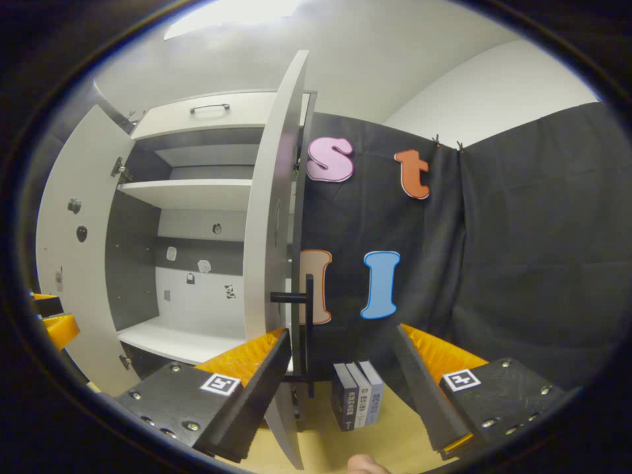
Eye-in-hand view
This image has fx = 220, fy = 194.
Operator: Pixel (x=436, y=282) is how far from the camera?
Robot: 69.7 centimetres
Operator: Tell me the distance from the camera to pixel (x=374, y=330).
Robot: 71.5 centimetres
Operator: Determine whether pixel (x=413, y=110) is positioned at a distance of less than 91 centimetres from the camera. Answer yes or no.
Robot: no
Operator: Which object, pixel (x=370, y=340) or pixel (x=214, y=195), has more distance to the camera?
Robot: pixel (x=370, y=340)
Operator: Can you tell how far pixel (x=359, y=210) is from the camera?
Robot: 74.4 centimetres
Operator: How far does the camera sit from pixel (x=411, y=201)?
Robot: 76.1 centimetres
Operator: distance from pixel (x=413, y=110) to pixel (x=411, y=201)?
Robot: 111.9 centimetres
